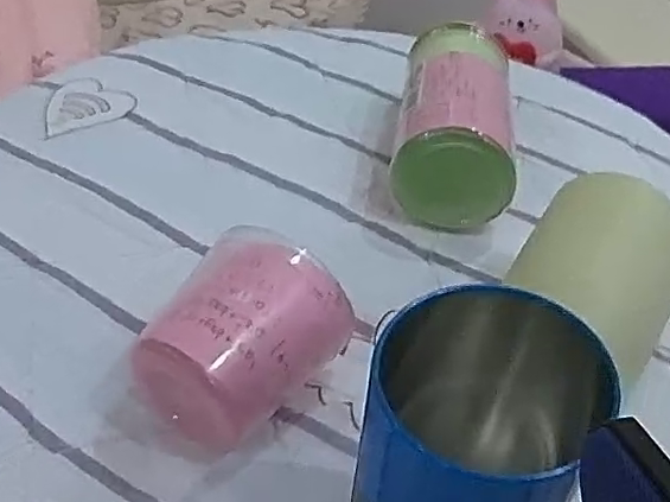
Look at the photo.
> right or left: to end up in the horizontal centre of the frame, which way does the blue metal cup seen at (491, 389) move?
Left
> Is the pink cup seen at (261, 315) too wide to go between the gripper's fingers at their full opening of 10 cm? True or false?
False
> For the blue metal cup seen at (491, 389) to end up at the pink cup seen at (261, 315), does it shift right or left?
Left
